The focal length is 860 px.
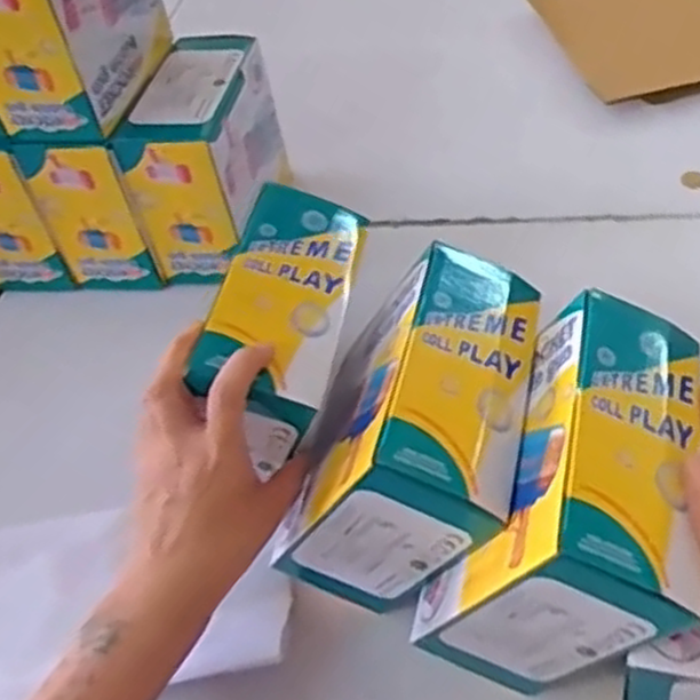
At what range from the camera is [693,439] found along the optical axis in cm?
45.6

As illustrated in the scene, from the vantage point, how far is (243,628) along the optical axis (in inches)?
23.31

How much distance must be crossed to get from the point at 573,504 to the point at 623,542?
2.8 centimetres

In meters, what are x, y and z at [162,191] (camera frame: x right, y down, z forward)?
(-0.153, -0.134, 0.722)

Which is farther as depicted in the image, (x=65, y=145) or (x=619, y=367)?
(x=65, y=145)

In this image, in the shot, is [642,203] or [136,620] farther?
[642,203]

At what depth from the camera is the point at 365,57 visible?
3.126ft

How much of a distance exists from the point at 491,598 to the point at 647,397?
0.427ft

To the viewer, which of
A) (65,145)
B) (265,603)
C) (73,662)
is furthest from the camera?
(65,145)

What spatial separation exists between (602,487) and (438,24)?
731mm

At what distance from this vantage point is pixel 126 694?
48.2 centimetres

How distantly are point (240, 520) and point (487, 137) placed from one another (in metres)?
0.563

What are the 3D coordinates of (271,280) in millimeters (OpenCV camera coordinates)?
(-48, -46, 553)

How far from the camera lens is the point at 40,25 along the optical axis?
0.615m

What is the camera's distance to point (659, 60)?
1007 millimetres

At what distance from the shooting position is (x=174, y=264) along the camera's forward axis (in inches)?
31.09

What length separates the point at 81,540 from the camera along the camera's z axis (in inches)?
25.12

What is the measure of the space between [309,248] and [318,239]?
0.035 feet

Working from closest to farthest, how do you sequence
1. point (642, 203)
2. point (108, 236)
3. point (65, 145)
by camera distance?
point (65, 145)
point (108, 236)
point (642, 203)

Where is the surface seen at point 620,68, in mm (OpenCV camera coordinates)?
(344, -356, 1018)

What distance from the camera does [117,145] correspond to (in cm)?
69.6

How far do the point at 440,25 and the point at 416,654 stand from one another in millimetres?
710
